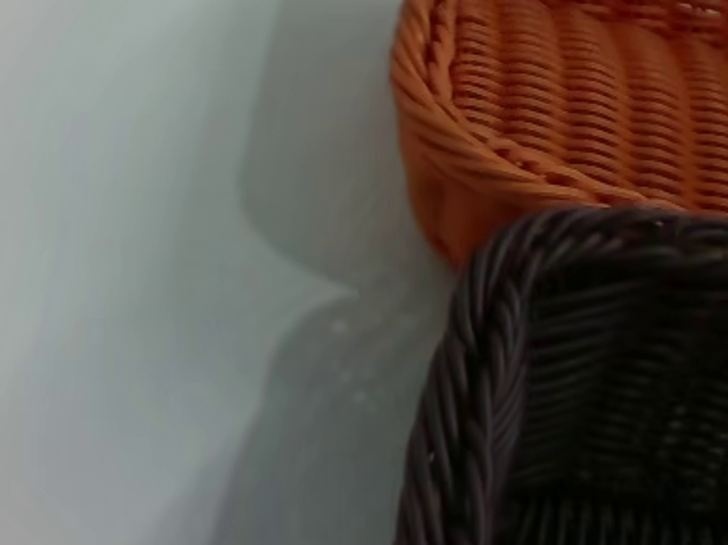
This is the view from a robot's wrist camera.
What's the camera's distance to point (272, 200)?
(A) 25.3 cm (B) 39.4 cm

B

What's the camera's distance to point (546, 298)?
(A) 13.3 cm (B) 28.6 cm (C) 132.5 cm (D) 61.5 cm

B

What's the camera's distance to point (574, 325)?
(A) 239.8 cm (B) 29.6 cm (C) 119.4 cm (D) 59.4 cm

B

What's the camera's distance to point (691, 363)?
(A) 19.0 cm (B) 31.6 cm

B

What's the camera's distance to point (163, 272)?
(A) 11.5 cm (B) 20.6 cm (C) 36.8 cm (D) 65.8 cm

C

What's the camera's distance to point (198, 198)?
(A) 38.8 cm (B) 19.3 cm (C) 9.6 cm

A

